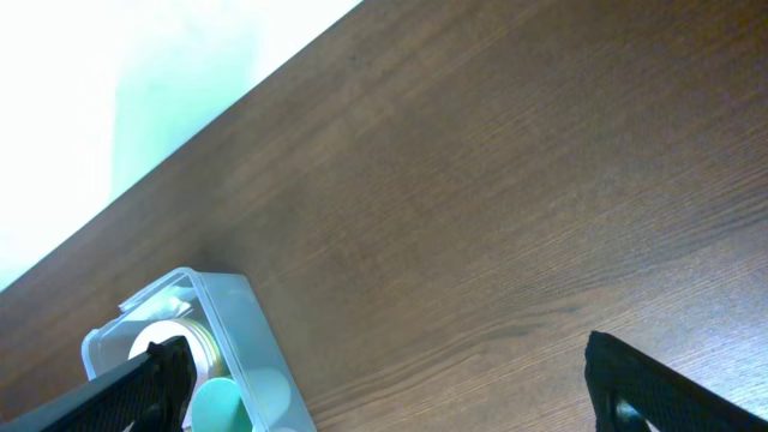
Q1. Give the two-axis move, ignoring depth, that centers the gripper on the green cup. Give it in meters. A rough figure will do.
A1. left 0.17 m / down 0.28 m

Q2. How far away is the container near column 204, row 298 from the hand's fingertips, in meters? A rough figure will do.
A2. 0.36 m

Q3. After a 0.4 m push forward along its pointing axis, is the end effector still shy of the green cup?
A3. no

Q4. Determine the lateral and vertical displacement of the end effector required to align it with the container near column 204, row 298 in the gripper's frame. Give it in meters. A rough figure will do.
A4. left 0.18 m / down 0.17 m

